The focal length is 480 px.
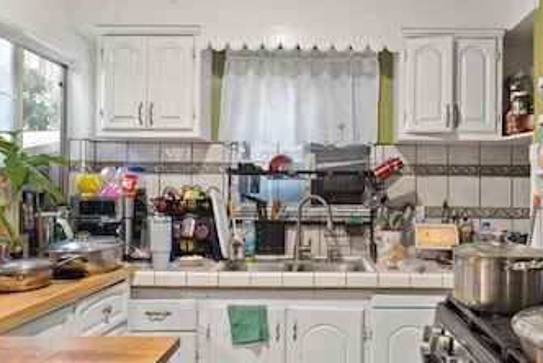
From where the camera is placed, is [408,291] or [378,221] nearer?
[408,291]

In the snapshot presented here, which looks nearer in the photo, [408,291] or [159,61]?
[408,291]

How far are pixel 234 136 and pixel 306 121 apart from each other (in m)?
0.47

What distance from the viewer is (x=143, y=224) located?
10.1 ft

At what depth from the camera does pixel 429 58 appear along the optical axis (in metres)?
2.76

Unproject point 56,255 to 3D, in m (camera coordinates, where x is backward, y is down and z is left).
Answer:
(-2.29, 0.34, 0.96)

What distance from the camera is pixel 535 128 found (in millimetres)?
2281

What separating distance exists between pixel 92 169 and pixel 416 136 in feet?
6.79

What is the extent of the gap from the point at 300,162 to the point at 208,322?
1195 mm

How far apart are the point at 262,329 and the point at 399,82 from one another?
1627 mm

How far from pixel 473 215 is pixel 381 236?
666mm

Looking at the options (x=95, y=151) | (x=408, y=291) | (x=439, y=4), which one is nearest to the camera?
(x=408, y=291)

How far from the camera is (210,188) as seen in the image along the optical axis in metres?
3.11

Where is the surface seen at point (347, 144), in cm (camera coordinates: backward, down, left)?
(-303, -23, -49)

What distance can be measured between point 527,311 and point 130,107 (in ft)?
8.20

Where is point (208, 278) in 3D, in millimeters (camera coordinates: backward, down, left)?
(-2411, 480, 298)

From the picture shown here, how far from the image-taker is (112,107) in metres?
2.96

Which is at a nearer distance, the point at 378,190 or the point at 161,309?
the point at 161,309

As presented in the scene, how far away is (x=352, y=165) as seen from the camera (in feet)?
10.0

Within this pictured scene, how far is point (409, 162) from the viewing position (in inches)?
119

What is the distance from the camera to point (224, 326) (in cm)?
240

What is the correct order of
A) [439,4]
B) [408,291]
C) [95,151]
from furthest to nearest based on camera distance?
[95,151] → [439,4] → [408,291]

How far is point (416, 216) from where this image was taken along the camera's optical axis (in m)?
2.96
